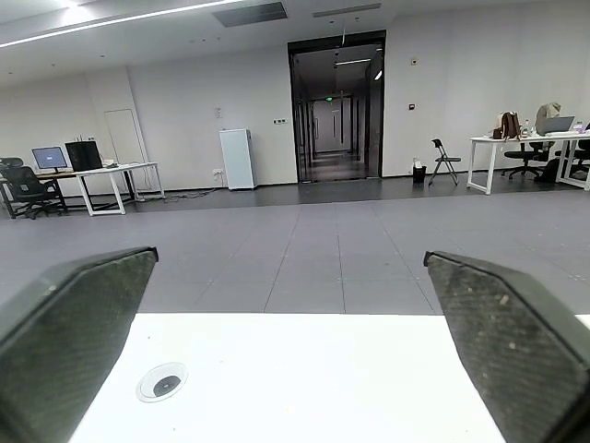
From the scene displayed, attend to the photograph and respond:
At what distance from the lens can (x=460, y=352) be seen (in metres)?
0.08

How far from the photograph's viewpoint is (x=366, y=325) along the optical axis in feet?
1.27

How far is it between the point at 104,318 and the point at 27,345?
2.1cm

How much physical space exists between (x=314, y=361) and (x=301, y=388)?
0.126 ft

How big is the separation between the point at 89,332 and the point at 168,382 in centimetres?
30.8

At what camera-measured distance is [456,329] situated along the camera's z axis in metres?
0.08

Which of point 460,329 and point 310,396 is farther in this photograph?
point 310,396

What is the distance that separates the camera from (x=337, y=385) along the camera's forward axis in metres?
0.30

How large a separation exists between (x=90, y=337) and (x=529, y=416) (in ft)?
0.33

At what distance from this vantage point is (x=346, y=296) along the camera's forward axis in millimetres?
1645

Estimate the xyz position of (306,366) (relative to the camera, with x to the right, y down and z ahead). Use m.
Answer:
(0.016, 0.152, 0.330)

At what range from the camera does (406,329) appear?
0.37 meters

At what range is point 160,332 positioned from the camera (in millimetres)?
406

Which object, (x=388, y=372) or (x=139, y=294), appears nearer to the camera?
(x=139, y=294)

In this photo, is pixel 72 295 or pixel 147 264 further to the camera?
pixel 147 264

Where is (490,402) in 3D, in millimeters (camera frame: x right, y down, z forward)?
(49, 41, 69)

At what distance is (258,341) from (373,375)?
0.15 metres

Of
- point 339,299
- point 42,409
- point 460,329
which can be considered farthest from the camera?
point 339,299

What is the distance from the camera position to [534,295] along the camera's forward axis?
6.1cm

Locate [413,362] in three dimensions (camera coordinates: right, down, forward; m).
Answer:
(0.140, 0.144, 0.326)

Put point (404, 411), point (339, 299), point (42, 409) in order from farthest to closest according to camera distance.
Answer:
point (339, 299)
point (404, 411)
point (42, 409)

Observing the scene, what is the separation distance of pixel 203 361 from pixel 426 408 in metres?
0.26

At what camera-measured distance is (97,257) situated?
0.08 m
